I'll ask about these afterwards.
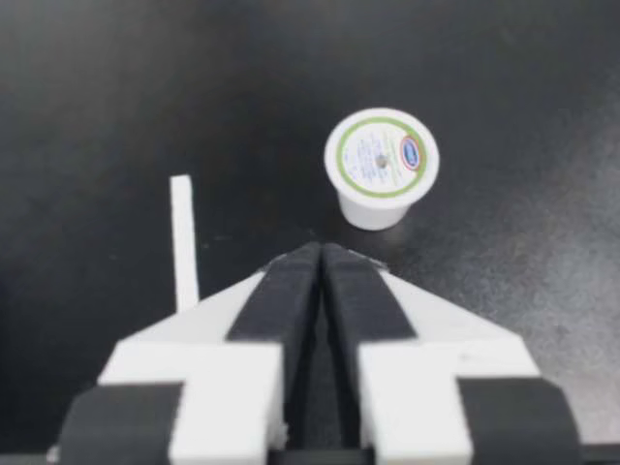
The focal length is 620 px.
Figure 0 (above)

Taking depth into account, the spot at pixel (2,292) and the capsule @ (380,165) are 19 cm apart.
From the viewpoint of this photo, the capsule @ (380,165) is 27 cm away.
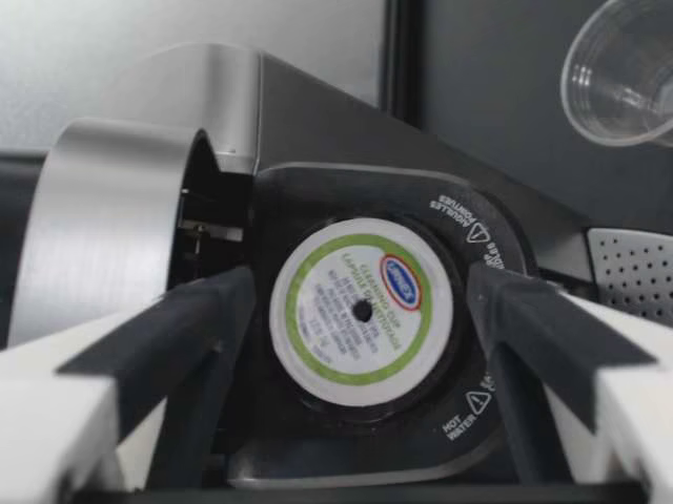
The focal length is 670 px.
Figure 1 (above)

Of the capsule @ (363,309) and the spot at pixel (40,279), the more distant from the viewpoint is the capsule @ (363,309).
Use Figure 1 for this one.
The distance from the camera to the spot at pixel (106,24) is 50 cm.
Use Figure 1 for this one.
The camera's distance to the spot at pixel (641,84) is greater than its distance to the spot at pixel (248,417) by 21 cm.
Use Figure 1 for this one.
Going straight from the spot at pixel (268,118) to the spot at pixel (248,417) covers 13 cm.
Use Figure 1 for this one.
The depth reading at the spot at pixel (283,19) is 59 cm.
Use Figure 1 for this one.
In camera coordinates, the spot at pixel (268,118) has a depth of 28 cm.
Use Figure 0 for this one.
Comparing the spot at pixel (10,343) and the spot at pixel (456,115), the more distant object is the spot at pixel (456,115).
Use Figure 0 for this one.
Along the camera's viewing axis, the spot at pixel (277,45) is 34 cm out.
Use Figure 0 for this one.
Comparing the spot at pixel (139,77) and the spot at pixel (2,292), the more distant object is the spot at pixel (139,77).
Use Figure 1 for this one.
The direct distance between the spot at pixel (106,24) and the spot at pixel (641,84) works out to 38 cm.
